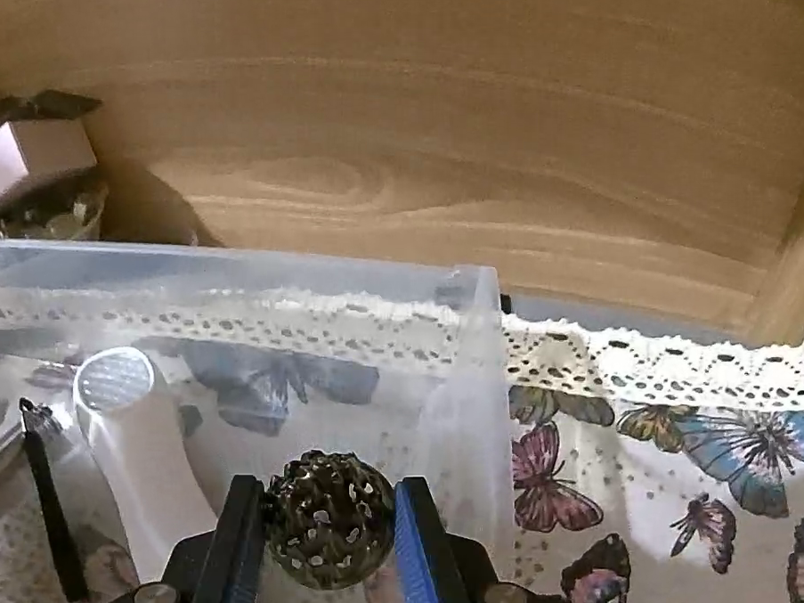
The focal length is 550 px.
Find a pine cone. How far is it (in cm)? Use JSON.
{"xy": [330, 504], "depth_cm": 12.0}
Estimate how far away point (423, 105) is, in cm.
25.6
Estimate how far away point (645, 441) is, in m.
0.21
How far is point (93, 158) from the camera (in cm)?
30.3
